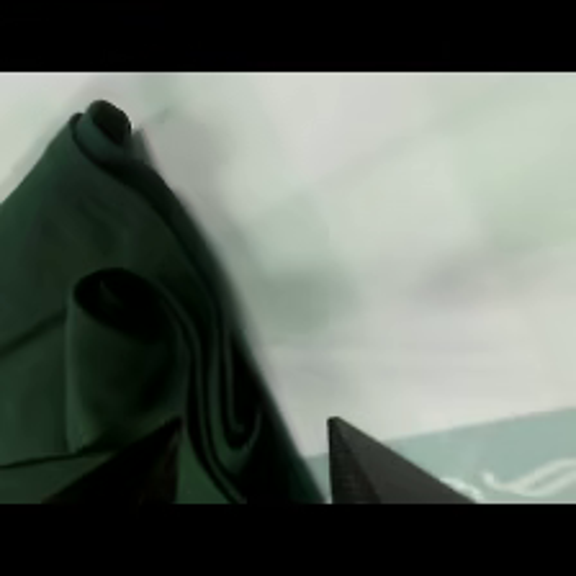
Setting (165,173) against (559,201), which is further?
(165,173)

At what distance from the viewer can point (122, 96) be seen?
7.87 inches

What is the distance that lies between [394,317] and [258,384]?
6.1cm

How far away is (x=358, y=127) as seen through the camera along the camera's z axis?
160 mm

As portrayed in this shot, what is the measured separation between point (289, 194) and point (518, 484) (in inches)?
4.31

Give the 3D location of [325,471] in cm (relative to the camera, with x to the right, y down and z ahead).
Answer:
(2.7, 5.5, 21.4)

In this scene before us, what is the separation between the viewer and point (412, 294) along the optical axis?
169mm

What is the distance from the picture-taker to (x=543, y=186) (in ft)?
0.464

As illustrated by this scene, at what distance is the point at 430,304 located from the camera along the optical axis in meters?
0.167

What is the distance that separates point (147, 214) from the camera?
0.201m

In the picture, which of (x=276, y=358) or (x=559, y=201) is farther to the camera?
(x=276, y=358)

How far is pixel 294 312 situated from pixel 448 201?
6.2 centimetres

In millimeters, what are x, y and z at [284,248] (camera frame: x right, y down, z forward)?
(11, -23, 187)

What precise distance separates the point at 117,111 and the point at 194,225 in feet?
0.152

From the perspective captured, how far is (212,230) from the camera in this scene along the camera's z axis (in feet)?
0.656

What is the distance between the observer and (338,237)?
0.576ft

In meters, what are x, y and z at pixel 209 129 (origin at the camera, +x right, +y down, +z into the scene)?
(-0.013, -0.060, 0.186)

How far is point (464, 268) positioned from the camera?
15.9 cm

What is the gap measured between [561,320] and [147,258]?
0.129 m

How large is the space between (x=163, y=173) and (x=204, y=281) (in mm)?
40
